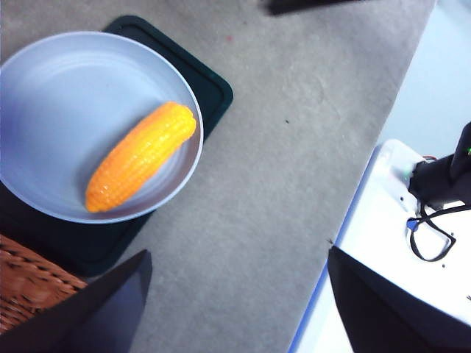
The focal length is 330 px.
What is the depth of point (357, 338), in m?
0.10
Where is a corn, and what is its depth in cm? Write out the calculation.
Pixel: (141, 154)
Endpoints: (87, 208), (187, 106)
Size in pixels = √((187 − 87)² + (208 − 106)²) = 143 px
Actual size ≈ 14.0 cm
Depth = focal length × actual size ÷ size in pixels = 330 × 14.0 ÷ 143 = 32.3 cm
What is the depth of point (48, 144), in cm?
33.2
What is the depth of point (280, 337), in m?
0.37
